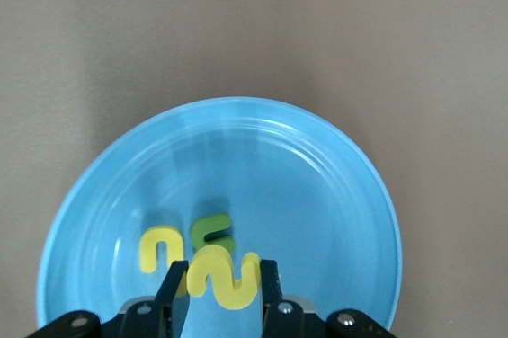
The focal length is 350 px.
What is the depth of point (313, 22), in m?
0.218
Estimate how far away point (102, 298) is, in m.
0.183
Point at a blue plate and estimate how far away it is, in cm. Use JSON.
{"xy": [305, 198], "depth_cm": 21.0}
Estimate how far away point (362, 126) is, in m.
0.228
